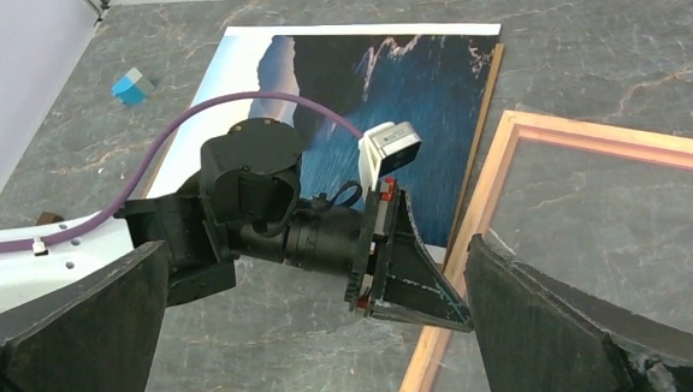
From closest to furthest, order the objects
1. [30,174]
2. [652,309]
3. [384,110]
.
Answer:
[652,309], [384,110], [30,174]

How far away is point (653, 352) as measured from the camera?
0.072 m

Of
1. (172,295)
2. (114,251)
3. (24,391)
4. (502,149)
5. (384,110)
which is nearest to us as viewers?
(24,391)

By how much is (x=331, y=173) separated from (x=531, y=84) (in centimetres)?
23.7

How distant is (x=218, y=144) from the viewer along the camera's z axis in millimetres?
352

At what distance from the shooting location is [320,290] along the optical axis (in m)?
0.538

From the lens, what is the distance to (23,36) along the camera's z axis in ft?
2.807

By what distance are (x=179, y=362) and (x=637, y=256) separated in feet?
1.500

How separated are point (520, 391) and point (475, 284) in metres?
0.034

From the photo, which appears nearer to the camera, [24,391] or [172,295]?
[24,391]

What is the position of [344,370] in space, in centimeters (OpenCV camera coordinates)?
(-0.2, 16.6, 49.3)

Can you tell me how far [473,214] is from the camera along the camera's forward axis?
51.8 centimetres

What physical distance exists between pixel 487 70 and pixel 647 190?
0.208 metres

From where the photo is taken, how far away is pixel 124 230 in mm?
359

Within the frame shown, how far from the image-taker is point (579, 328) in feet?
0.281

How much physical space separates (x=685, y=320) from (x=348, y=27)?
0.498 metres

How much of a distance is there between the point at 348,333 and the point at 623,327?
439 mm

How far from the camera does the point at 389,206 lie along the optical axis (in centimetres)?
40.7

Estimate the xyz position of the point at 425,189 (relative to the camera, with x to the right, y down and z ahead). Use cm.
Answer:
(8.1, -0.7, 54.7)

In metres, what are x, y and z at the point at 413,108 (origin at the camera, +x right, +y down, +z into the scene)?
(0.075, -0.099, 0.596)

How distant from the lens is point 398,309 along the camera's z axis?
0.396 m

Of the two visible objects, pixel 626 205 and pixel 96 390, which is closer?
pixel 96 390
